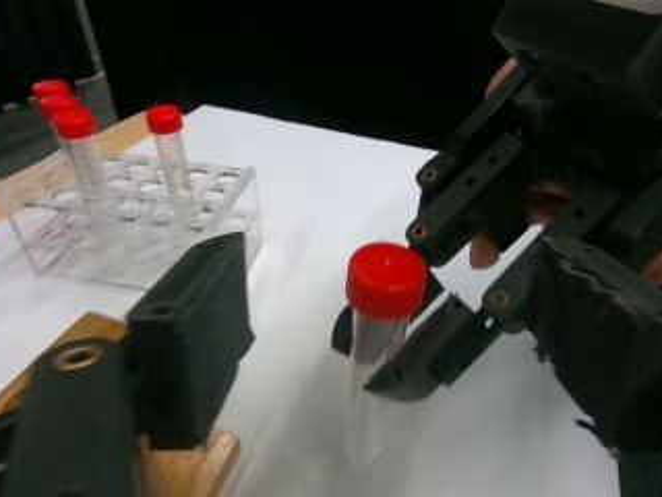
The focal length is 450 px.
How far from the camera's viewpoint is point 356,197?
1.468ft

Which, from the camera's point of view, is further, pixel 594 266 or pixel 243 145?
pixel 243 145

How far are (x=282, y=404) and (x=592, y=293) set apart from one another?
0.22m

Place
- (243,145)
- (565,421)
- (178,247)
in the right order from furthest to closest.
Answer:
(243,145), (178,247), (565,421)

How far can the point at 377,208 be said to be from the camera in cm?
43.4

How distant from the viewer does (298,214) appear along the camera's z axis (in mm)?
424

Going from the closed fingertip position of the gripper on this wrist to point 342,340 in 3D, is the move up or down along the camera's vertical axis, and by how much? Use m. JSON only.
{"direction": "down", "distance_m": 0.025}

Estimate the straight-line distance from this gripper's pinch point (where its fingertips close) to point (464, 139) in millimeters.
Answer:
79

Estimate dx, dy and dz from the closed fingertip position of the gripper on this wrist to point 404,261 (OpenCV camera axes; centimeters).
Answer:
(0.6, -0.3, 0.9)

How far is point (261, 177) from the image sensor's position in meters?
0.47

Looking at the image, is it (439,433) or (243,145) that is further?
(243,145)

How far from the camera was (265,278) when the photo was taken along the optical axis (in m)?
0.35

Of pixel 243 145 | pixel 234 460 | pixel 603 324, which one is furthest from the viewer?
pixel 243 145

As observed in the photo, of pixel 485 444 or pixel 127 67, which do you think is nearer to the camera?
pixel 485 444

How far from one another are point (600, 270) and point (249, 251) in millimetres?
311

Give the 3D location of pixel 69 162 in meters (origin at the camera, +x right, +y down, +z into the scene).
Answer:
(-0.165, -0.054, 0.286)

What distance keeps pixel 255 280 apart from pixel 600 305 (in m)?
0.30

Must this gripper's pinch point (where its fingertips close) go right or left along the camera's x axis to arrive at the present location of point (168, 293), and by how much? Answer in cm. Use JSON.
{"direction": "left", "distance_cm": 4.2}

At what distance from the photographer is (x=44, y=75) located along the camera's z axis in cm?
212.5

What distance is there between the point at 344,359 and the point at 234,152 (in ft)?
1.02

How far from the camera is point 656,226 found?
122mm

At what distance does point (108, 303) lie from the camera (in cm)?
32.8

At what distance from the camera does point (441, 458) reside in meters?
0.24

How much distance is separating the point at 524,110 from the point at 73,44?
2.62m

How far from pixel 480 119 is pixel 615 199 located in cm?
5.8

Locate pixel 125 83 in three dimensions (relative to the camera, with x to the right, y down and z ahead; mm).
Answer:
(-633, -508, 1395)

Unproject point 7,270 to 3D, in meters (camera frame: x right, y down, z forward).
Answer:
(-0.250, 0.017, 0.353)
